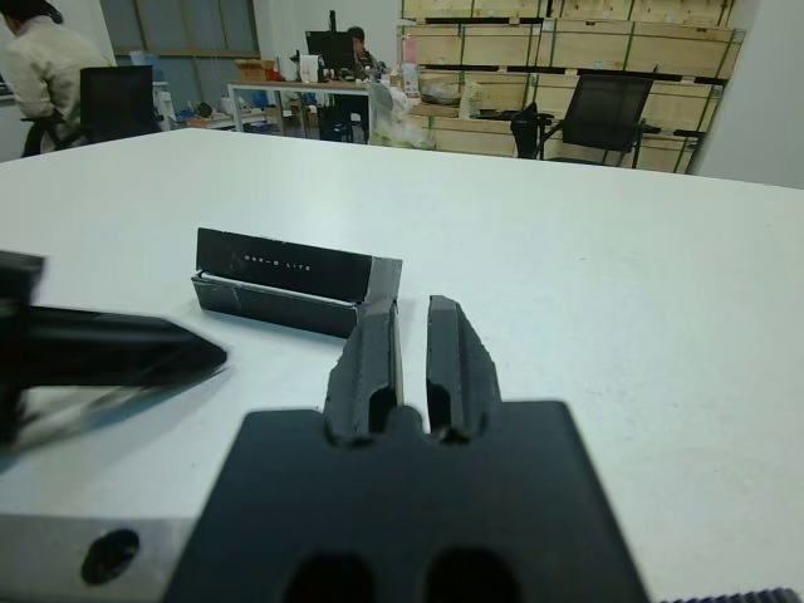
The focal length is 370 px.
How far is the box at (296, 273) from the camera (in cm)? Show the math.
True size: about 4.8 cm
Edges: (288, 325), (301, 245)
Size in pixels = sqrt((301 - 288)^2 + (325 - 245)^2) = 81 px
Distance from the camera = focal length * true size / size in pixels = 370 * 4.8 / 81 = 21.9 cm
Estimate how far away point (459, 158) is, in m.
0.64
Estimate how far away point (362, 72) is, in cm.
300.7
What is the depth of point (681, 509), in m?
0.14
